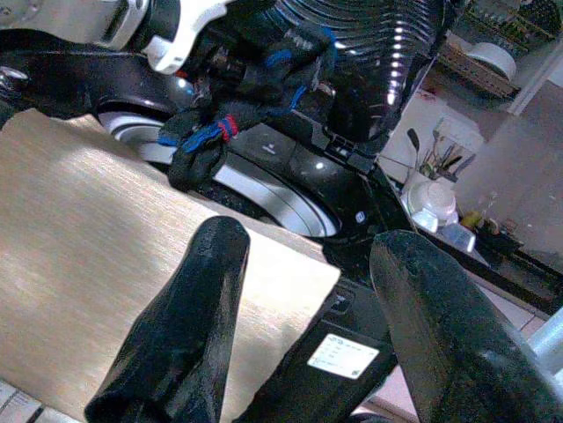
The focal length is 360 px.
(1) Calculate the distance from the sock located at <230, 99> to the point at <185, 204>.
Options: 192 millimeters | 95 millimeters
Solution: 95 millimeters
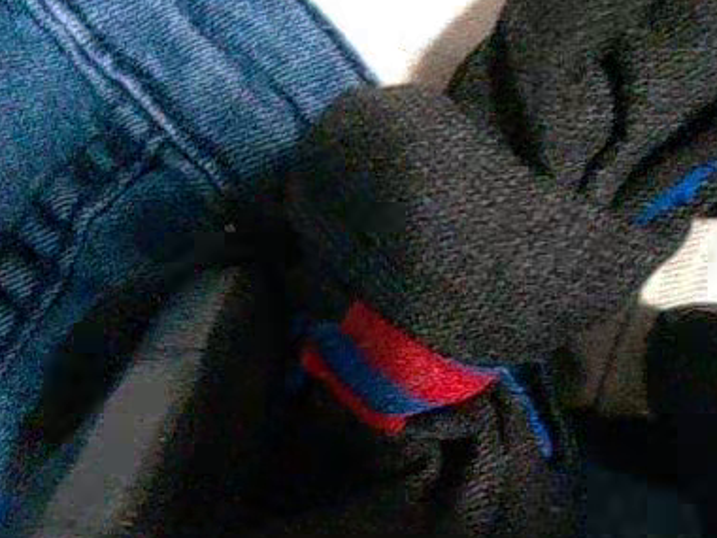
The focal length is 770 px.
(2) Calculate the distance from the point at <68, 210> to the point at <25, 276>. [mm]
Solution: 11 millimeters
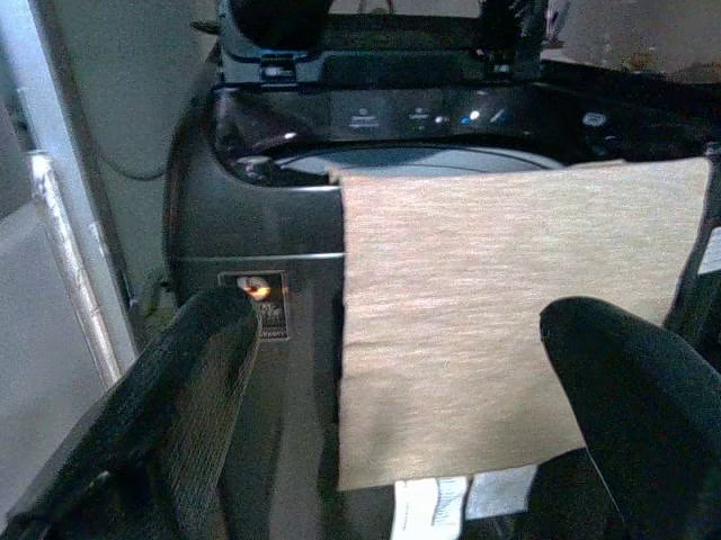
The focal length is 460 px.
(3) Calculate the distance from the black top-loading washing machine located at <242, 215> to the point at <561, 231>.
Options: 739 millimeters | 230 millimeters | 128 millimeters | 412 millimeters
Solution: 230 millimeters
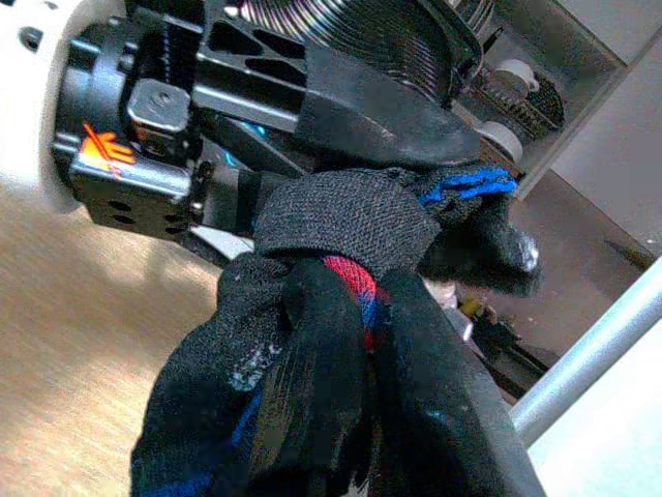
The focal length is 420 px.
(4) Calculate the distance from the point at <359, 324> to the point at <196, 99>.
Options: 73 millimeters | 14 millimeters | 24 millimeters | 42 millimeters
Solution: 73 millimeters
